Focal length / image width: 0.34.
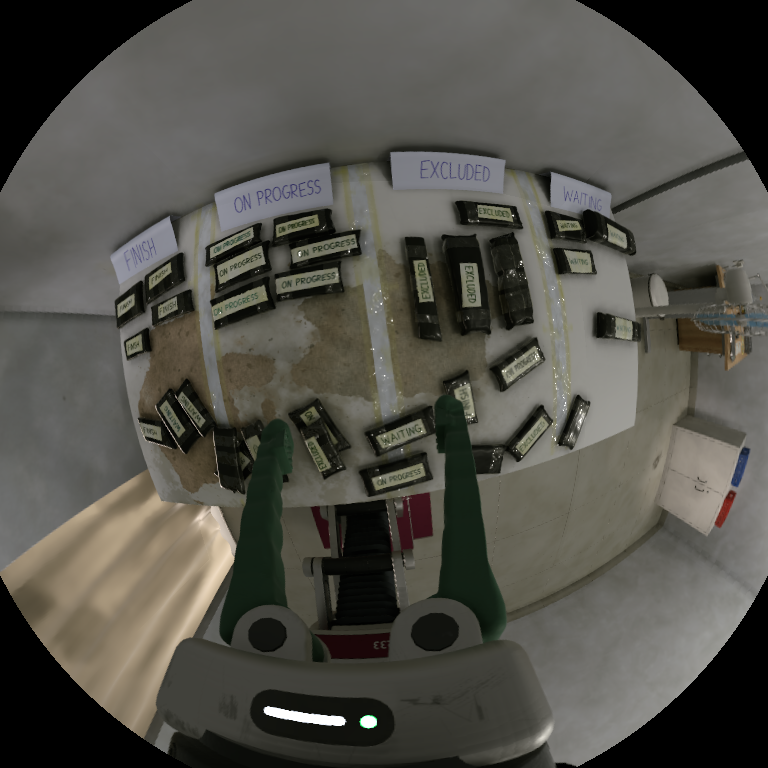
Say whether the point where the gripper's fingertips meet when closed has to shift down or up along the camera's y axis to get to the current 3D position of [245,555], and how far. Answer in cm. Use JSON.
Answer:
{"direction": "down", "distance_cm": 2.4}

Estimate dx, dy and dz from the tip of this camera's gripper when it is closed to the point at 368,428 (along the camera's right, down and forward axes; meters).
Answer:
(-0.010, 0.043, 0.233)

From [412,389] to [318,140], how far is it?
0.429 metres

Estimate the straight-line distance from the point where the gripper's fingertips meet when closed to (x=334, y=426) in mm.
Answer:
228

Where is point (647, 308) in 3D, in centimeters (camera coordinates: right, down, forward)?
(100.5, -28.8, 58.6)

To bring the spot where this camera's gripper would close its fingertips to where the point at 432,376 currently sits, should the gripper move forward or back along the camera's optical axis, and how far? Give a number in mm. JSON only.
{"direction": "forward", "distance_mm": 227}

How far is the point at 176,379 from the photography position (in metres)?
0.376

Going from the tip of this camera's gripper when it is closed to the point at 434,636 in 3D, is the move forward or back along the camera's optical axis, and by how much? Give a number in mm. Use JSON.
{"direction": "back", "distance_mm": 139}

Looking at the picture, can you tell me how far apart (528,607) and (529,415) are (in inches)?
98.13

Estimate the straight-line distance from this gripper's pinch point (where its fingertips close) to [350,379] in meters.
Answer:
0.227

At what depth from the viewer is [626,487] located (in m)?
1.373

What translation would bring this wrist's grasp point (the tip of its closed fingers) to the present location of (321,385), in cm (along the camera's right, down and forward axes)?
(-8.2, -2.5, 22.0)

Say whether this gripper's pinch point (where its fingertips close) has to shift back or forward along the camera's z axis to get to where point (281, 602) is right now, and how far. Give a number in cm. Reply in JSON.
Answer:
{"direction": "back", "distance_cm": 12.2}

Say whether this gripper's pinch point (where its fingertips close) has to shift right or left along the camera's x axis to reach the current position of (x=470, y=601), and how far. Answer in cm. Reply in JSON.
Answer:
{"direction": "right", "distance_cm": 3.4}

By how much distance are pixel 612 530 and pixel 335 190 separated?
2.976 meters

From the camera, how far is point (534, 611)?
139.9cm

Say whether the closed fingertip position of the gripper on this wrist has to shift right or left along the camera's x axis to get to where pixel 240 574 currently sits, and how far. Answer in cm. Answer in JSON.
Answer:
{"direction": "left", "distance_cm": 2.5}

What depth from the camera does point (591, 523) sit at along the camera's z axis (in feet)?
4.556

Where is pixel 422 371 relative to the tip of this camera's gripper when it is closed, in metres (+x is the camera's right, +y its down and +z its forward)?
(0.074, -0.046, 0.225)

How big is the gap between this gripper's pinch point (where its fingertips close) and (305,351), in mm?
249
